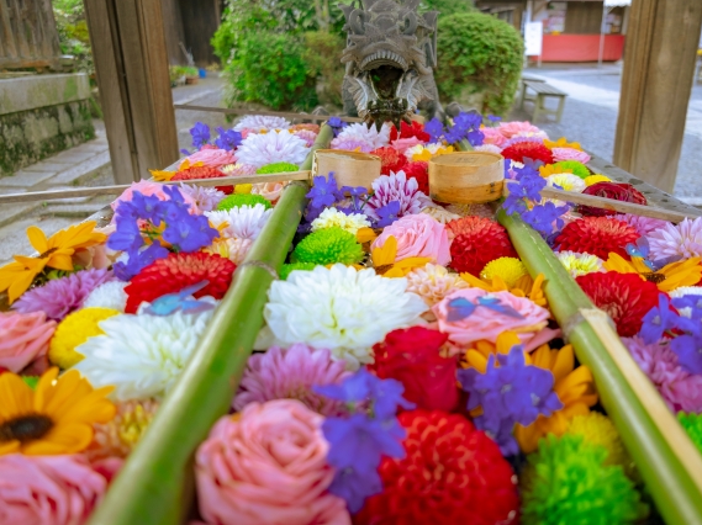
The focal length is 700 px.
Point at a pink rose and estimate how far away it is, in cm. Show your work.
Location: (491, 317)
Opposite edges: (433, 312), (547, 322)
Size in pixels = sqrt((547 - 433)**2 + (322 - 312)**2) = 114 px
Physical size ~ 7.3 cm
Distance from the camera = focal length * physical size / size in pixels = 700 * 7.3 / 114 = 44.8 cm
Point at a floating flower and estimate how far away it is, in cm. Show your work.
Location: (339, 311)
Opposite edges: (264, 311), (426, 308)
Size in pixels = sqrt((426 - 264)**2 + (311 - 308)**2) = 162 px
Physical size ~ 10.4 cm
Distance from the camera = focal length * physical size / size in pixels = 700 * 10.4 / 162 = 44.9 cm
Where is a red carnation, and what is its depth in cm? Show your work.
Location: (180, 277)
Opposite edges: (123, 290), (235, 265)
Size in pixels = sqrt((235 - 123)**2 + (290 - 265)**2) = 115 px
Physical size ~ 8.0 cm
Distance from the camera = focal length * physical size / size in pixels = 700 * 8.0 / 115 = 48.7 cm
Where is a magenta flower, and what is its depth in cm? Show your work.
Location: (291, 378)
Opposite edges: (242, 380), (349, 375)
Size in pixels = sqrt((349 - 242)**2 + (380 - 375)**2) = 107 px
Physical size ~ 6.3 cm
Distance from the camera = focal length * physical size / size in pixels = 700 * 6.3 / 107 = 41.2 cm
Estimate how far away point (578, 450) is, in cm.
37.0
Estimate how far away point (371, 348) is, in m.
0.436
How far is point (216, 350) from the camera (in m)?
0.397
